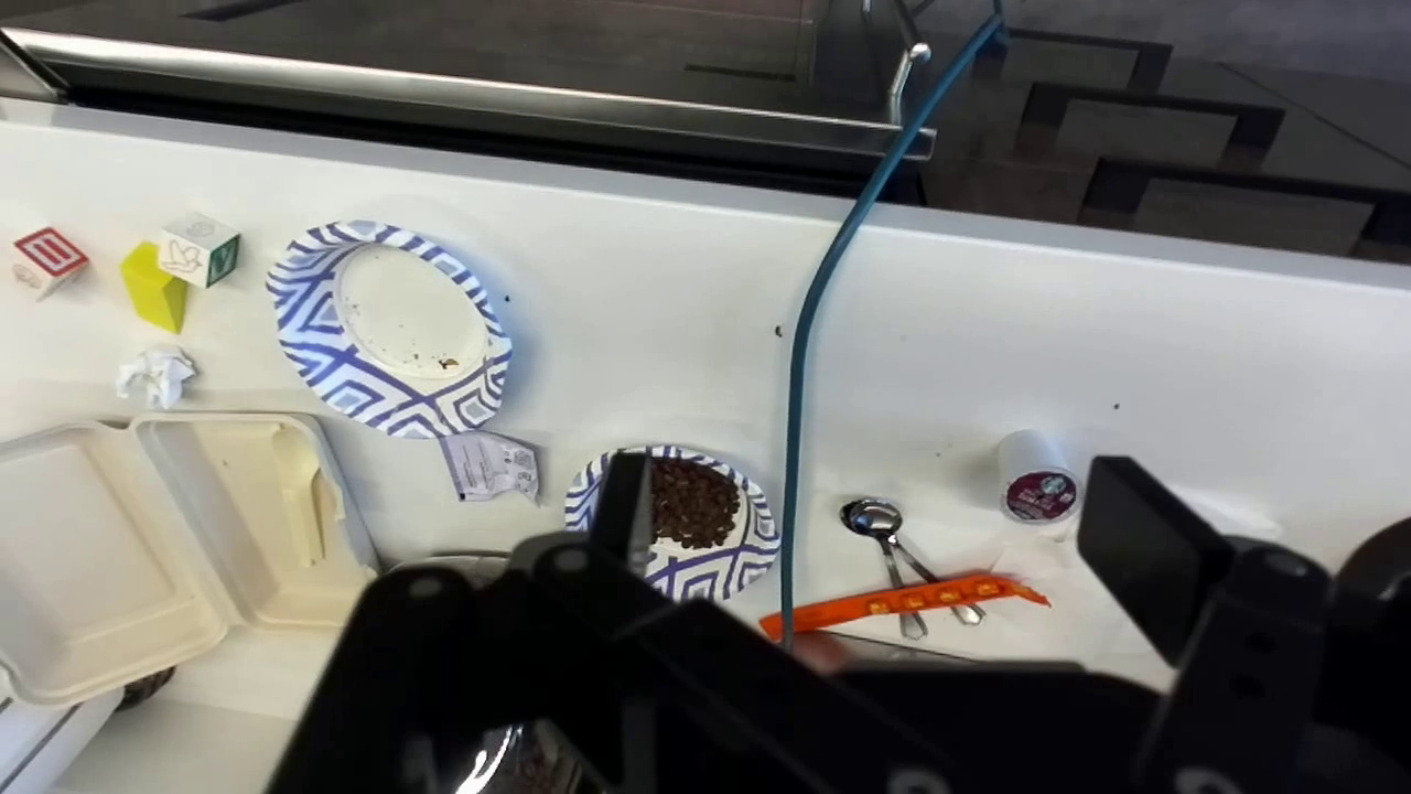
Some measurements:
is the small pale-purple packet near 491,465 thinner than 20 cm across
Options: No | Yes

Yes

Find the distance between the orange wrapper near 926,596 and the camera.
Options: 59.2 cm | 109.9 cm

59.2 cm

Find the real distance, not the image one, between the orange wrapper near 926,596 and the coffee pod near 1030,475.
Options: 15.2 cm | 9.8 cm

15.2 cm

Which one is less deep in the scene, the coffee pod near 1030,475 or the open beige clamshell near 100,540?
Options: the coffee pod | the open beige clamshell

the coffee pod

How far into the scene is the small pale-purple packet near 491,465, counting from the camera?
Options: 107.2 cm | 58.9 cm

58.9 cm

